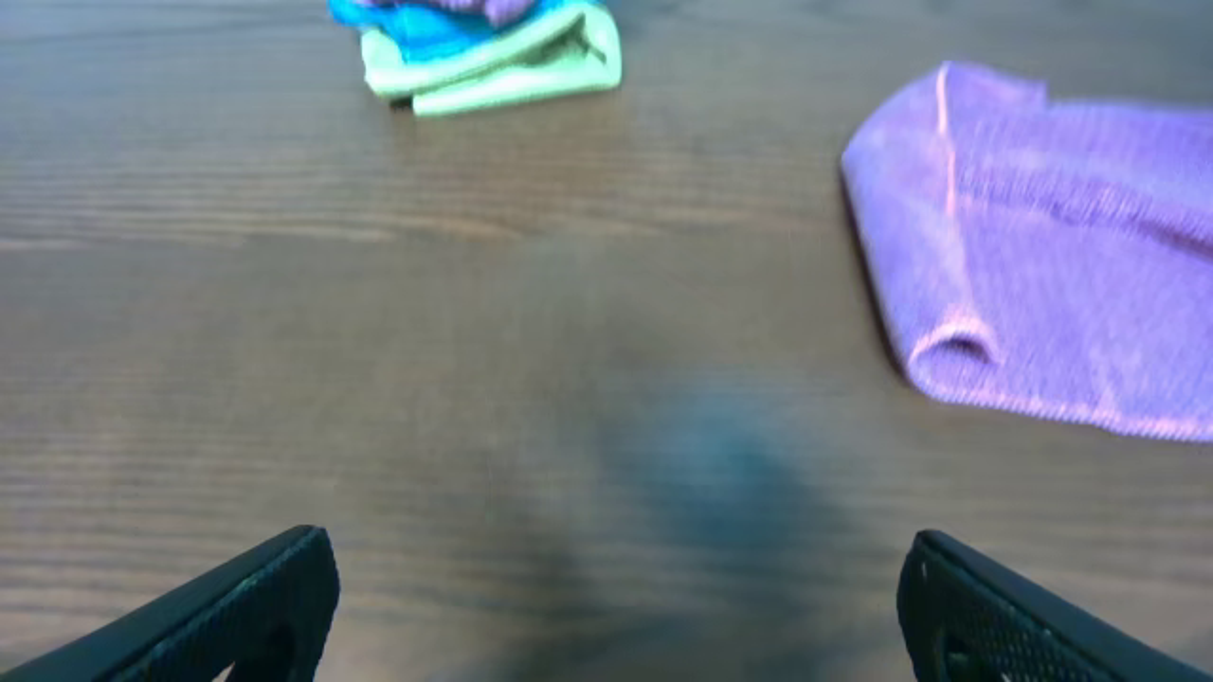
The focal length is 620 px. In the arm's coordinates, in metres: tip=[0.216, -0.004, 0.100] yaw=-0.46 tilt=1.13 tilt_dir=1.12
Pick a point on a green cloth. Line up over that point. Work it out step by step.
Green cloth: pixel (558, 57)
Going straight down, the gripper lands: below the image
Offset right in the image ≈ -0.034 m
Offset up in the image ≈ 0.343 m
Image right, in the arm's axes = (cos(yaw), sin(yaw)) = (cos(-0.46), sin(-0.46)) = (0.896, -0.444)
Image up, in the arm's axes = (-sin(yaw), cos(yaw)) = (0.444, 0.896)
Move = offset right × image right + offset up × image up = -0.034 × (0.896, -0.444) + 0.343 × (0.444, 0.896) = (0.122, 0.322) m
Goal = tip + move = (0.216, -0.004) + (0.122, 0.322) = (0.338, 0.318) m
Distance to move = √(0.122² + 0.322²) = 0.344 m
Lined up before moving (within 0.02 m)? 0.344 ≥ 0.02, so no
